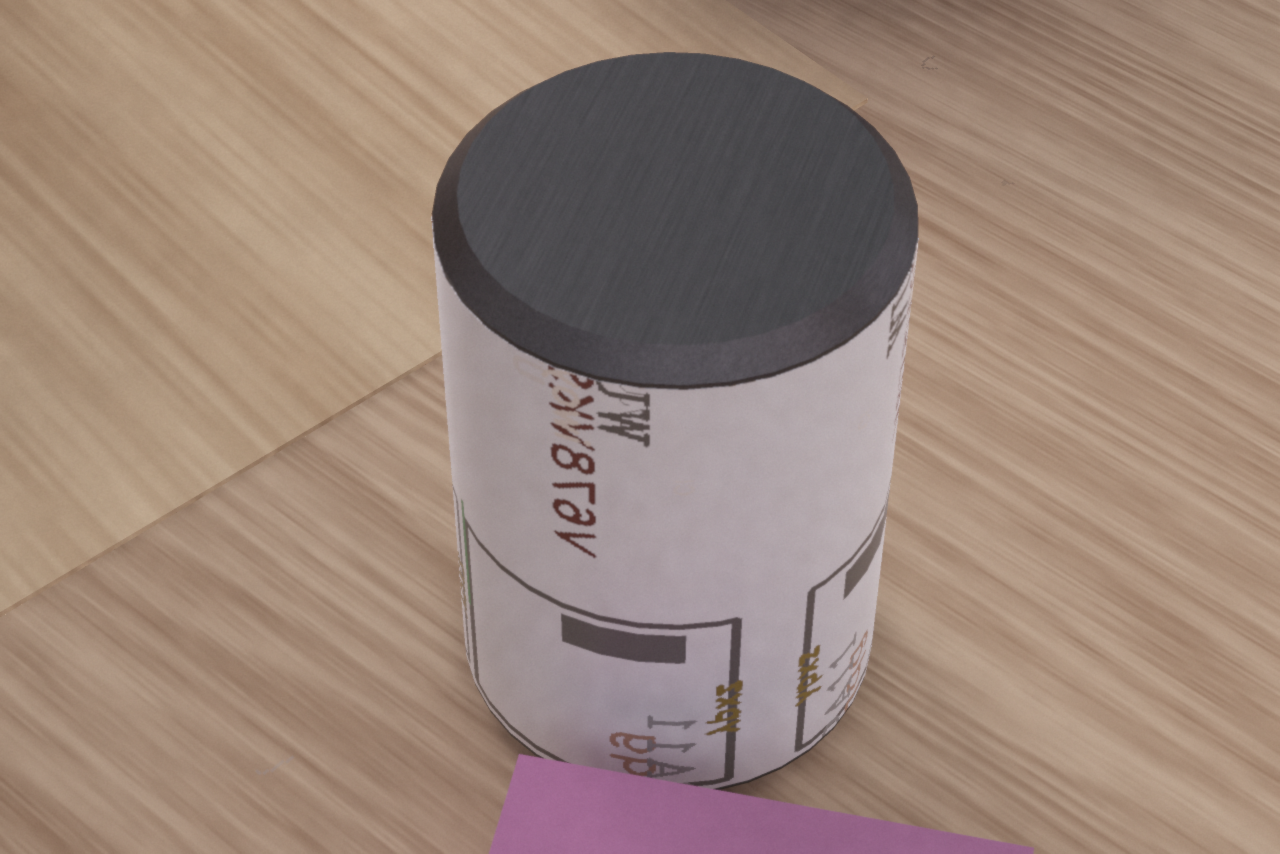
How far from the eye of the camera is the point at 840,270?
1.188 feet

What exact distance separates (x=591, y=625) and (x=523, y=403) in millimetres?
47

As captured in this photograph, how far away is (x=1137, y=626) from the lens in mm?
457

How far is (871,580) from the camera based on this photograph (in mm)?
419

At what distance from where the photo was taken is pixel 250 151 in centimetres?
54.5

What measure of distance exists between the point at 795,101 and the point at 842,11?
0.200 metres

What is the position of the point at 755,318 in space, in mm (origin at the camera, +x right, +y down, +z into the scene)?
(17, -16, 355)

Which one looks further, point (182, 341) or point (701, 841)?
point (182, 341)

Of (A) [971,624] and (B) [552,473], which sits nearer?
(B) [552,473]

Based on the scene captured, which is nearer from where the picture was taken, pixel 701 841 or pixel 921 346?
pixel 701 841

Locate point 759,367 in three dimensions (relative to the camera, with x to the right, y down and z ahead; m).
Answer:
(0.017, -0.008, 0.353)

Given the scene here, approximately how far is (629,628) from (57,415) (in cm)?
15.3

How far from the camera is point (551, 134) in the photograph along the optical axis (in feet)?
1.255

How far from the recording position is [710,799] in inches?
15.67

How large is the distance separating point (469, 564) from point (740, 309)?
8.3 centimetres

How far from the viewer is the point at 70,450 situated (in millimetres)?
484

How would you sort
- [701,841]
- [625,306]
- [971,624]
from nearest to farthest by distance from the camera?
[625,306] → [701,841] → [971,624]

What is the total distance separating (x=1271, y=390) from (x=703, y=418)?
0.603 ft

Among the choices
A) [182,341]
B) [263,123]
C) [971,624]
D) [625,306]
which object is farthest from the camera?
[263,123]

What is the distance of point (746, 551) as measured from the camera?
1.252 ft

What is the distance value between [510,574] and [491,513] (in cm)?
1.2

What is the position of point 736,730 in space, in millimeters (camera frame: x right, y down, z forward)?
(16, 51, 416)

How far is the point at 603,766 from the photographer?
1.389 feet
